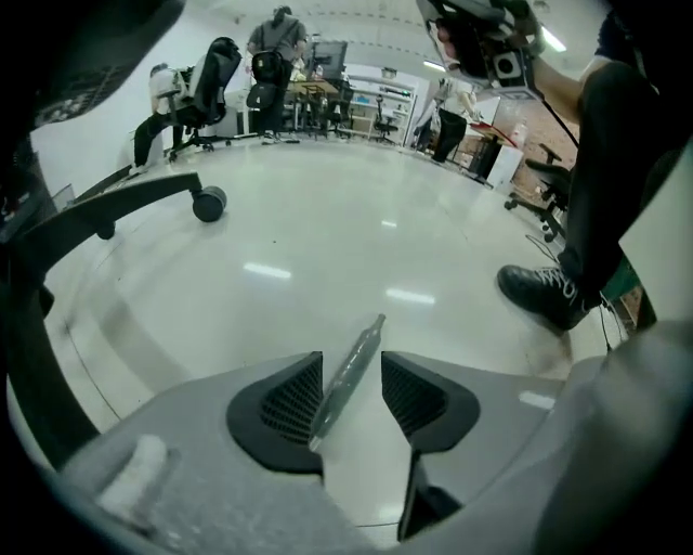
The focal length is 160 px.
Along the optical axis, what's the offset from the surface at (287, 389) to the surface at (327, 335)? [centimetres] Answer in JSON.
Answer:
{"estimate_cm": 8.1}
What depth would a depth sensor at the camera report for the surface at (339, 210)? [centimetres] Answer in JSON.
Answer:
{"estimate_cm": 32.1}
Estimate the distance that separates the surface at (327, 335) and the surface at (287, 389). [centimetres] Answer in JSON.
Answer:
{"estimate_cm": 8.1}
